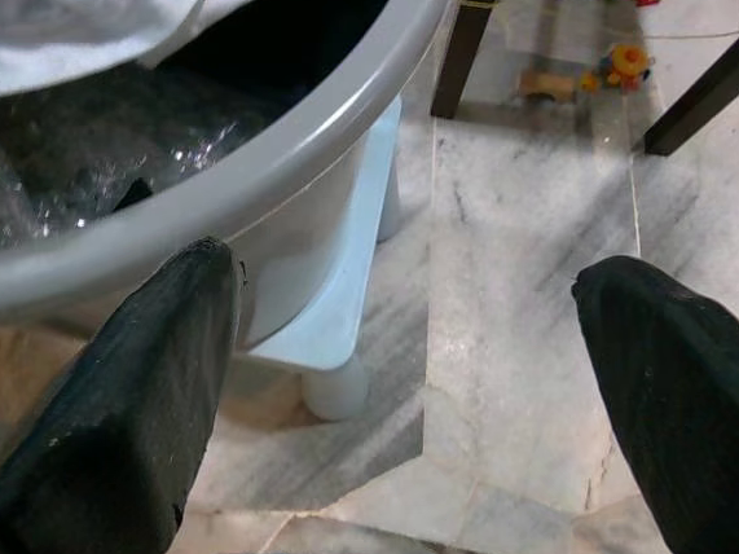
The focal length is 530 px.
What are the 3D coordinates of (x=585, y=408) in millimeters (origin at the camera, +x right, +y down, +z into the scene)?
(265, 161, 632)

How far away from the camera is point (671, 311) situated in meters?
0.075

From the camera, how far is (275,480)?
0.607 m

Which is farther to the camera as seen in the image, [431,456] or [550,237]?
[550,237]

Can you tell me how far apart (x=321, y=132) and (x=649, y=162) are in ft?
2.424

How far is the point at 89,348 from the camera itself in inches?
2.59

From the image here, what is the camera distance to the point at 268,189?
0.132 meters

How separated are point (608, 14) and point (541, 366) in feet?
1.905

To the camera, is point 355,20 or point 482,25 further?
point 482,25

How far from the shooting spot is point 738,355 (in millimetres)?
66

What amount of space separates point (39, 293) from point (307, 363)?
0.939 feet

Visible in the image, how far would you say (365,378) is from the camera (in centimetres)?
61.6

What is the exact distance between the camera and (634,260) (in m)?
0.094

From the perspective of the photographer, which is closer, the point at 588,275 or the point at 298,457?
the point at 588,275

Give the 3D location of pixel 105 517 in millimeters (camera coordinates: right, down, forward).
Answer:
(-31, 28, 61)

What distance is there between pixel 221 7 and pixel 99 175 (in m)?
0.076

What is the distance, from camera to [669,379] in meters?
0.073

